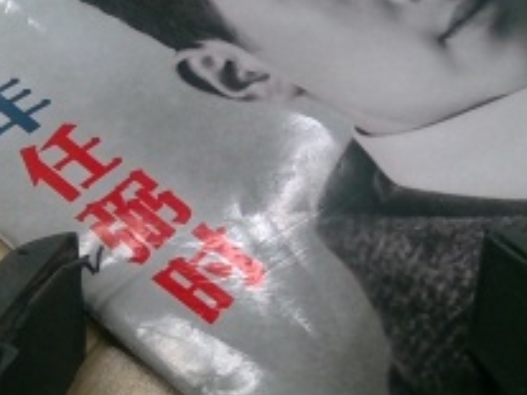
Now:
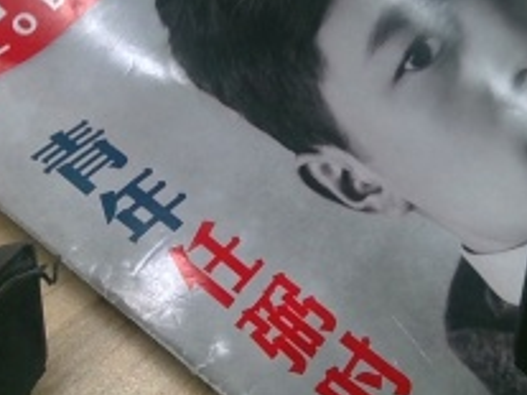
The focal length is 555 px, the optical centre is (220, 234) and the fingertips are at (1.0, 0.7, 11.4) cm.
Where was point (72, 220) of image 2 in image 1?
out of view
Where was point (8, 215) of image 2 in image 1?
out of view
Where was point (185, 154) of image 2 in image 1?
[58, 64]
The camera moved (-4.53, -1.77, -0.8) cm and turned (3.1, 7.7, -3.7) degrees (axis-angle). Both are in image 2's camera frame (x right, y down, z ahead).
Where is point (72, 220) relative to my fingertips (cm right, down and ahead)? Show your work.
Same point in image 1: out of view, so can't triangulate
Depth by eye: about 11.8 cm
Right of the camera = (x - centre x) * depth / focal length = (72 - 220) * 11.8 / 555 = -3.1 cm
Down from the camera = (y - centre y) * depth / focal length = (220 - 234) * 11.8 / 555 = -0.3 cm
Offset = (right, down, depth) - fingertips = (-3.1, -0.3, 11.8) - (1.0, 0.7, 11.4) = (-4.1, -1.0, 0.4) cm
Would the fingertips close on that exact spot? maybe
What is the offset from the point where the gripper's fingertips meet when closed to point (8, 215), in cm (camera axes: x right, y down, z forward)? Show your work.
Same point in image 1: out of view, so can't triangulate
Depth by eye: about 12.0 cm
Right of the camera = (x - centre x) * depth / focal length = (8 - 220) * 12.0 / 555 = -4.6 cm
Down from the camera = (y - centre y) * depth / focal length = (215 - 234) * 12.0 / 555 = -0.4 cm
Offset = (right, down, depth) - fingertips = (-4.6, -0.4, 12.0) - (1.0, 0.7, 11.4) = (-5.6, -1.1, 0.6) cm
Would the fingertips close on that exact spot? no
